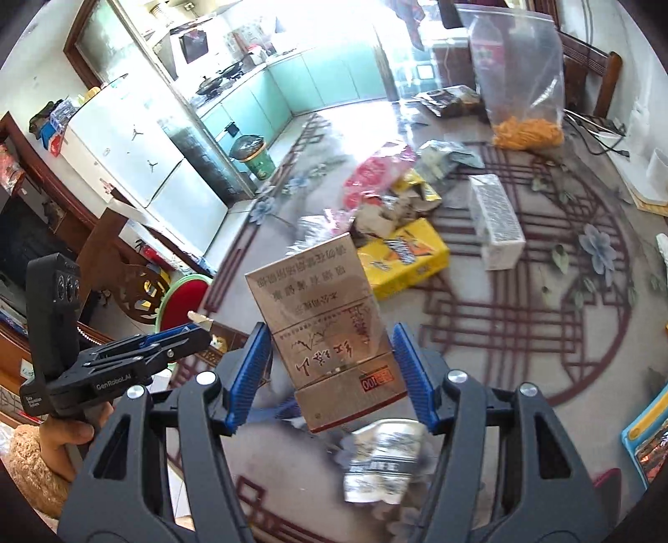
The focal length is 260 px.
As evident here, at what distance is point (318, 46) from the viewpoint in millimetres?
1824

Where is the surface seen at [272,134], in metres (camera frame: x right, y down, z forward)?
(-0.632, -1.332, 2.397)

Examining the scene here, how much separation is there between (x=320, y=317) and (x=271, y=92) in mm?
2879

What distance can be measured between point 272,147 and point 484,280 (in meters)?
2.534

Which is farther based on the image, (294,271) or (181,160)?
(181,160)

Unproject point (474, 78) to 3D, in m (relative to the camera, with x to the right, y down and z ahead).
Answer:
(0.562, -0.726, 0.707)

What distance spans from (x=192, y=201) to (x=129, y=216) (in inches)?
47.14

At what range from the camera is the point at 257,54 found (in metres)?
2.182

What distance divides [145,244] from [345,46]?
2483 mm

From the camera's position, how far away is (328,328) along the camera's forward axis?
0.118m

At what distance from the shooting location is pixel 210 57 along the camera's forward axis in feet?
6.235

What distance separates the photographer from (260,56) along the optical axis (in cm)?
218.9

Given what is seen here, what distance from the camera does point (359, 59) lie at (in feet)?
6.110

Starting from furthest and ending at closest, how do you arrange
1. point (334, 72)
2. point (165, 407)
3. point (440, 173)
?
point (334, 72) > point (440, 173) > point (165, 407)

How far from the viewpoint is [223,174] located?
1803mm

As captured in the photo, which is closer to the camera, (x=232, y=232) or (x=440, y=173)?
(x=440, y=173)

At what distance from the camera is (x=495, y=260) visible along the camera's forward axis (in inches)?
9.49

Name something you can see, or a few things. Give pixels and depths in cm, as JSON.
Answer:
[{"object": "bench", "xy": [522, 334], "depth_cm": 20.9}, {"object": "crushed cup", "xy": [382, 459], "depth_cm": 16.9}, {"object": "pinkish box", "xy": [330, 334], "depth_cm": 11.8}]
